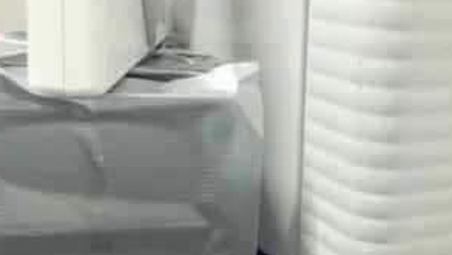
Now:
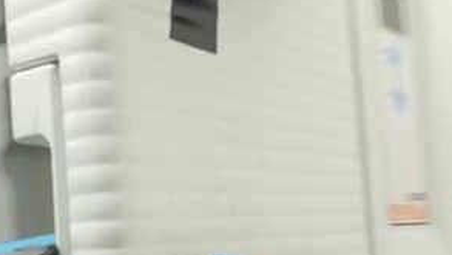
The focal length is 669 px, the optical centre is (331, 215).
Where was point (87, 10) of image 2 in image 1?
out of view
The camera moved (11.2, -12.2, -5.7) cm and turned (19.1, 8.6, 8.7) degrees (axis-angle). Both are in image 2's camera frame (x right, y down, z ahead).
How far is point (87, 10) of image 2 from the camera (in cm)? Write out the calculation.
Same point in image 1: out of view, so can't triangulate
Depth by eye: about 12.4 cm
